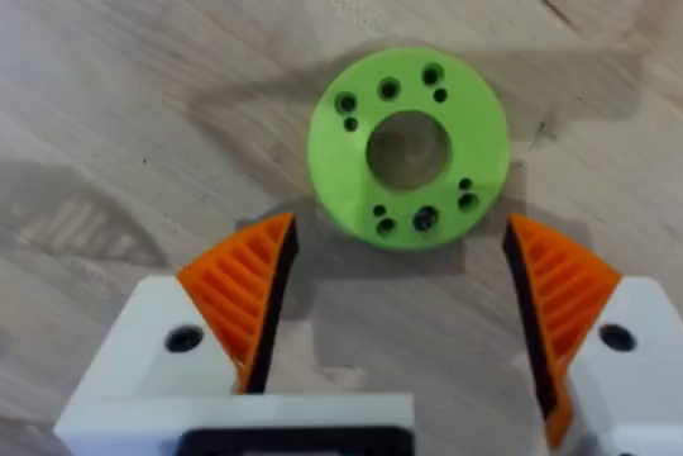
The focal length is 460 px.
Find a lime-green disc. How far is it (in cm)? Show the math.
Pixel: (405, 80)
Endpoints: (309, 148), (509, 148)
Size in the image = 509 - 309 = 200 px
True size: about 8.7 cm
Depth = focal length * true size / size in the image = 460 * 8.7 / 200 = 20.0 cm
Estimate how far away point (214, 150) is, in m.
0.216
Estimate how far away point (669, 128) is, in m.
0.224
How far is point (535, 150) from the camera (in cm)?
22.3
